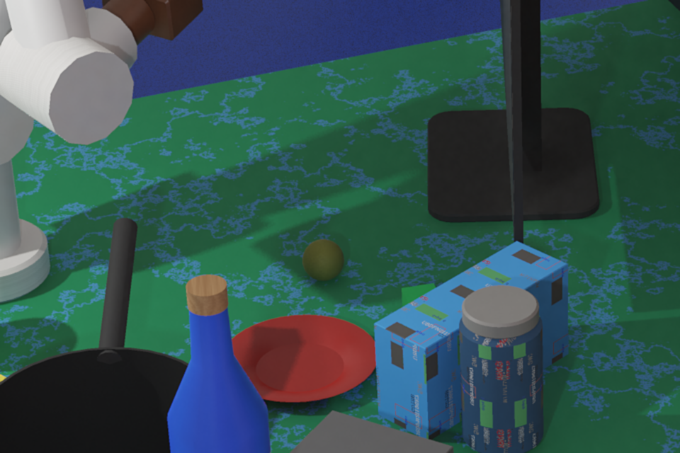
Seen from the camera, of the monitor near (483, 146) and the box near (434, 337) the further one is the monitor.
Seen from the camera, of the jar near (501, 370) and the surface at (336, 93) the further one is the surface at (336, 93).
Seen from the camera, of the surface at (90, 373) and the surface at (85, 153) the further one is the surface at (85, 153).
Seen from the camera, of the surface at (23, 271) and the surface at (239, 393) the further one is the surface at (23, 271).
